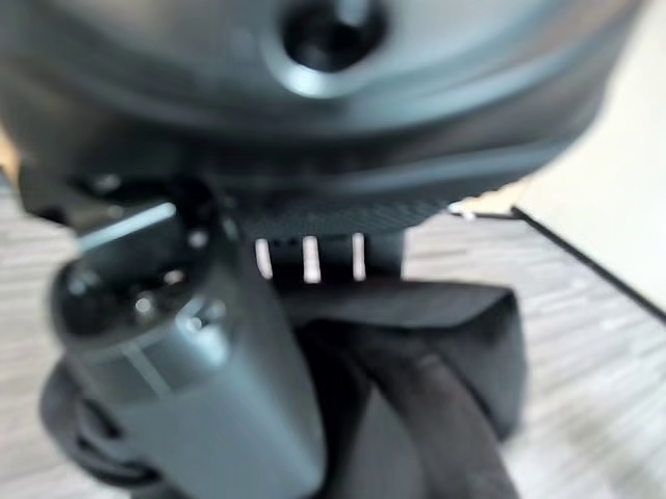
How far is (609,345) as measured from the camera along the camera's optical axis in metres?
1.274

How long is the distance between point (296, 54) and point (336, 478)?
93mm

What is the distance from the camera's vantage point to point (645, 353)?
1.303 metres

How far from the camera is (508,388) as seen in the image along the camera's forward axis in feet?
0.379

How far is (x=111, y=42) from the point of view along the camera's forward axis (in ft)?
0.137

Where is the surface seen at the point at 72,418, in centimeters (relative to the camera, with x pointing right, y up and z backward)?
(-7.0, -4.3, -8.5)

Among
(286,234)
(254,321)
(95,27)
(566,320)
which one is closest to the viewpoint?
(95,27)

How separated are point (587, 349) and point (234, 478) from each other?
1572mm

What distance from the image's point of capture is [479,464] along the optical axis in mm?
91

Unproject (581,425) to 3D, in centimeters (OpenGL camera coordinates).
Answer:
(78.9, -52.5, -99.1)

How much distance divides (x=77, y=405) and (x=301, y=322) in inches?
2.43

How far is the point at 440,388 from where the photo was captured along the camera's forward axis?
0.327 feet

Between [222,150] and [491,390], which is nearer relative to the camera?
[222,150]

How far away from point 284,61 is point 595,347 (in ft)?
5.401

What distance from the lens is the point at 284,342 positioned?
0.069 m

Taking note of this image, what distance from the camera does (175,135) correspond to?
0.163 ft

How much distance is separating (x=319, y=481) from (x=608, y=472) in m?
1.295

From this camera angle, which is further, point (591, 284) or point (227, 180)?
point (591, 284)

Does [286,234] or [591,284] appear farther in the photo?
[591,284]

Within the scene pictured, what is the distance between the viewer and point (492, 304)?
11.8cm

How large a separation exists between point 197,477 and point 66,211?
5.8 cm

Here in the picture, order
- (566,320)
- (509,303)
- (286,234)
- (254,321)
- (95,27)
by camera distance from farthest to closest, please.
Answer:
(566,320) > (509,303) > (286,234) > (254,321) > (95,27)

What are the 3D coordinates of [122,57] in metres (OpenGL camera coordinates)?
(-0.029, 0.028, -0.043)
